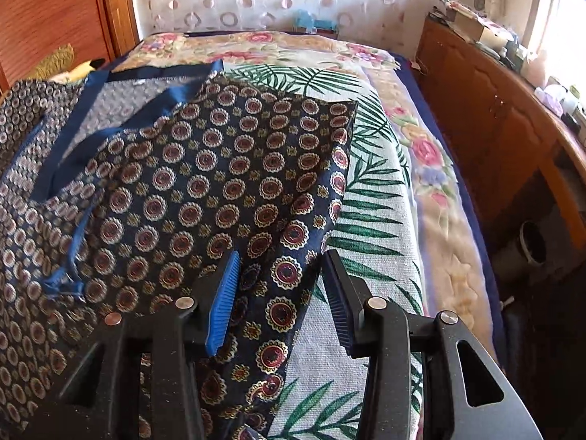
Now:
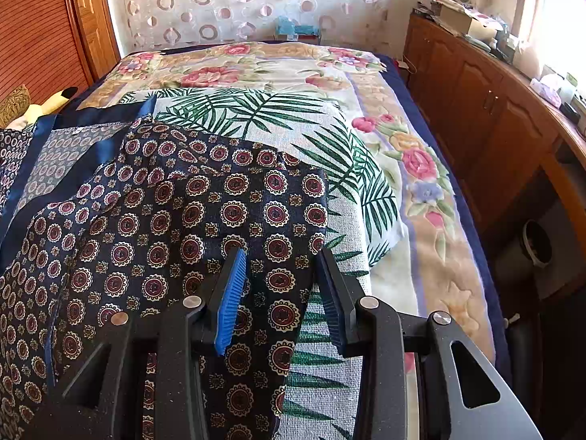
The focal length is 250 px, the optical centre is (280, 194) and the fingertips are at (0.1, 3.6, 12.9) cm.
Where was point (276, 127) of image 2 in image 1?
[327, 91]
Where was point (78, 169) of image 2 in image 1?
[151, 108]
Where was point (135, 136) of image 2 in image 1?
[213, 84]
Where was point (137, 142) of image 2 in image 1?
[218, 87]
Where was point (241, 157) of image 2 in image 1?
[309, 106]
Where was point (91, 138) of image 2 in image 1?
[157, 87]
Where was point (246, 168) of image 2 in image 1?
[315, 115]
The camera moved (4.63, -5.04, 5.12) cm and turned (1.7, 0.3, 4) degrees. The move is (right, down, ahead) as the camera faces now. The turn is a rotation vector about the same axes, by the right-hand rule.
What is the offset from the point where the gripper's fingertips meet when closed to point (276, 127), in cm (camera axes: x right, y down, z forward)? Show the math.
Match in image 1: (327, 91)
Lens distortion: too large to triangulate
Depth ≈ 20.4 cm
Right of the camera ≈ -0.4 cm
Down from the camera ≈ -5.6 cm
Offset = (right, down, depth) − fingertips = (-0.4, -5.6, 20.4) − (0.1, 3.6, 12.9) = (-0.5, -9.2, 7.5) cm
Between the fingers? no
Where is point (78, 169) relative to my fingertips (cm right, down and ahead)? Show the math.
Match in image 1: (151, 108)
Lens distortion: too large to triangulate
Depth ≈ 17.2 cm
Right of the camera ≈ -18.7 cm
Down from the camera ≈ -2.3 cm
Offset = (right, down, depth) − fingertips = (-18.7, -2.3, 17.2) − (0.1, 3.6, 12.9) = (-18.8, -5.9, 4.3) cm
Between the fingers? no
